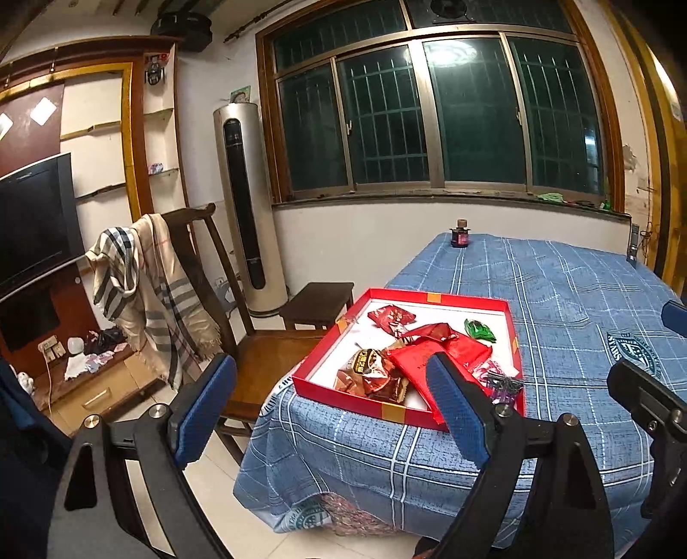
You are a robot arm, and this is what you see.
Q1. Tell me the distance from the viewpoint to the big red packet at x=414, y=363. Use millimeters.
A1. 256 millimeters

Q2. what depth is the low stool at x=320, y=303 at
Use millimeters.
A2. 1202 millimeters

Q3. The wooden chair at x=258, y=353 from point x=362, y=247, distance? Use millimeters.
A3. 1248 millimeters

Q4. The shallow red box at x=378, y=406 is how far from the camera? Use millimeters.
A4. 241 millimeters

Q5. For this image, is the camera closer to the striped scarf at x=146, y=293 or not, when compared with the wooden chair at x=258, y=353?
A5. Yes

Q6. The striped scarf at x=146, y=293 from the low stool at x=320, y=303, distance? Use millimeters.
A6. 811 millimeters

